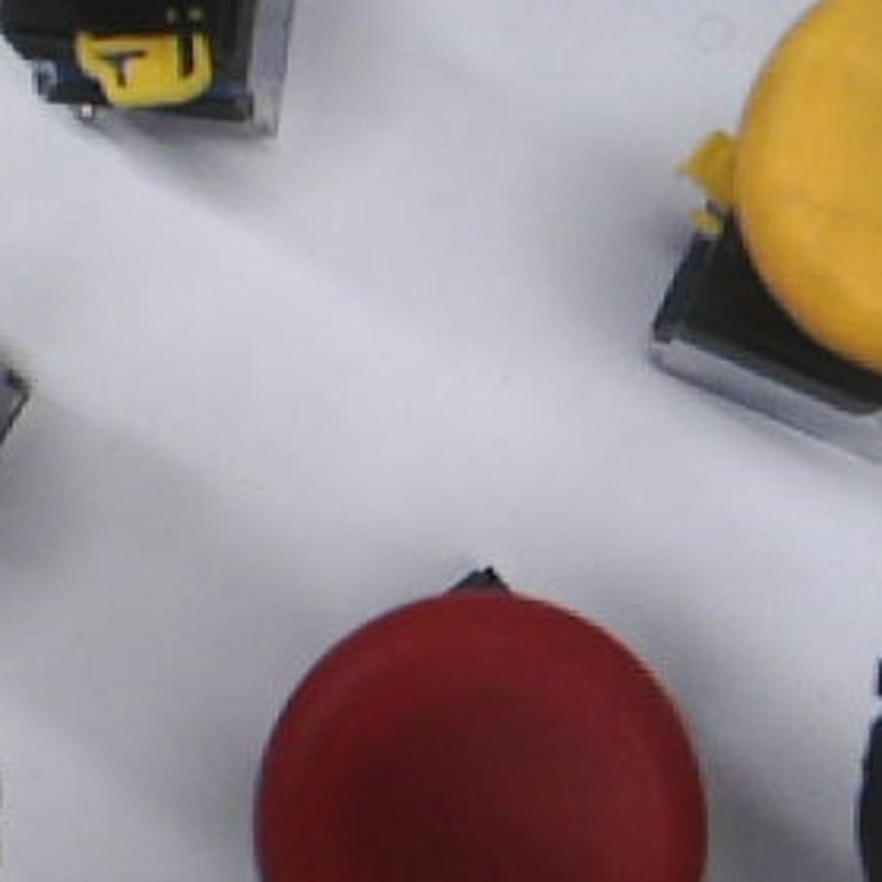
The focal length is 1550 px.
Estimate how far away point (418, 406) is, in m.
0.211
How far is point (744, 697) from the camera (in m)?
0.204
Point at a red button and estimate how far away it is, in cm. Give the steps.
Location: (485, 801)
Opposite edges: (257, 826), (703, 826)
Apparent span = 703 - 257 = 446 px
Real span ~ 3.8 cm
Depth = focal length * real span / apparent span = 1550 * 3.8 / 446 = 13.2 cm
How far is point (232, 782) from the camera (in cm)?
20.6
